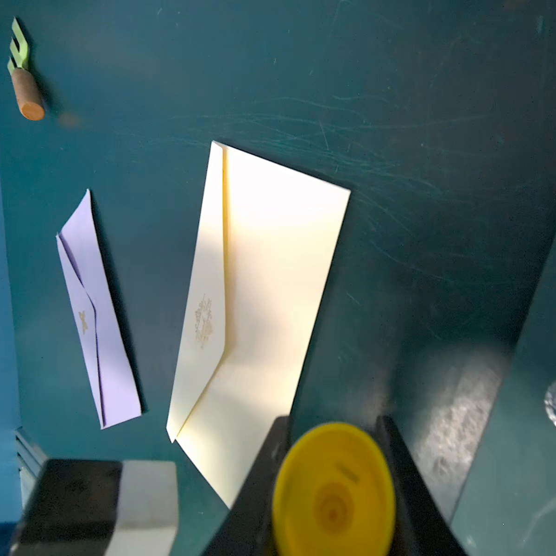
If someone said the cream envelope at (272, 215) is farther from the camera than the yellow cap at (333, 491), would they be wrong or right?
Right
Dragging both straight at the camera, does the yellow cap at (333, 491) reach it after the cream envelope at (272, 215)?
No
